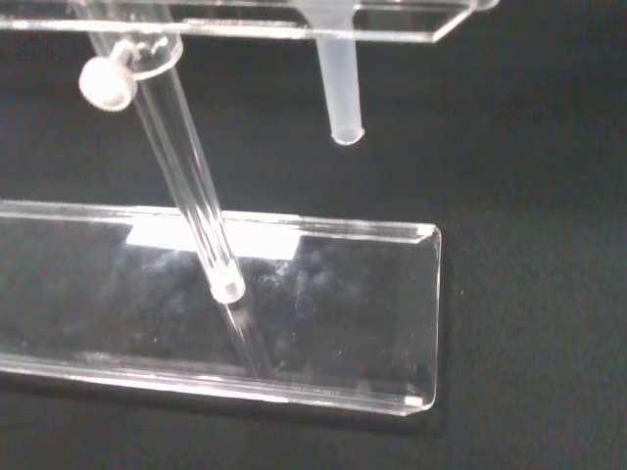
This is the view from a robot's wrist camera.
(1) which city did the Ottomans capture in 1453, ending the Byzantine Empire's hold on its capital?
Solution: The Ottomans captured Constantinople in 1453.
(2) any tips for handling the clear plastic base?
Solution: Hold it by the edges and avoid dragging it, since clear plastic scratches and smudges easily.
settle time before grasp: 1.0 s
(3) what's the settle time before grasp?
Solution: 1.0 s
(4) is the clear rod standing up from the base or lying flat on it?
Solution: The clear rod is standing up from the base.
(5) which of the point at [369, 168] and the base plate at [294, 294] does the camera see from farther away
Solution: the point at [369, 168]
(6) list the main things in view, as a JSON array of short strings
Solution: ["clear base plate", "clear vertical rod", "clear upper plate", "white thumbscrew", "translucent tapered tube", "black surface"]
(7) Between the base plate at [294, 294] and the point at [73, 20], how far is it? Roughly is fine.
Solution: 0.18m
